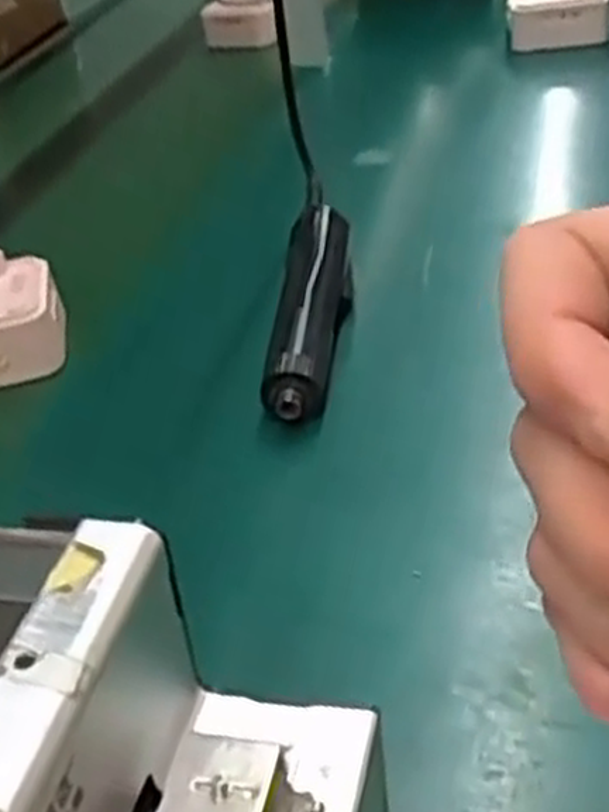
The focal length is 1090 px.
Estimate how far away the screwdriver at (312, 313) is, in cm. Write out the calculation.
Edge pixels: (333, 207), (288, 425)
Actual size parallel to the image plane ~ 13.3 cm
Apparent size = sqrt((333 - 288)**2 + (425 - 207)**2) = 223 px
Depth = focal length * actual size / apparent size = 1090 * 13.3 / 223 = 65.0 cm
